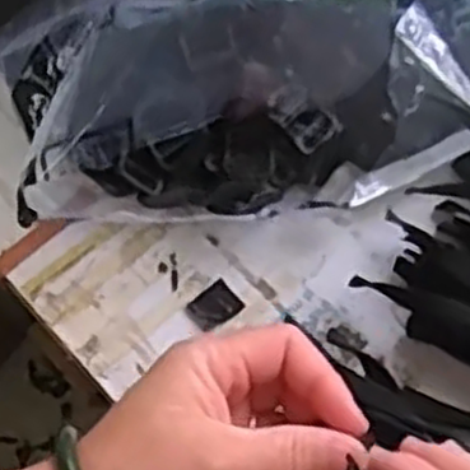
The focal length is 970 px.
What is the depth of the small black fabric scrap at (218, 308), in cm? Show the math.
Opposite edges: (193, 324), (233, 292)
Physical span ≈ 2.5 cm
Span in the image = √((233 − 193)² + (324 − 292)²) = 51 px
Distance = focal length × physical span / span in the image = 970 × 2.5 / 51 = 47.5 cm
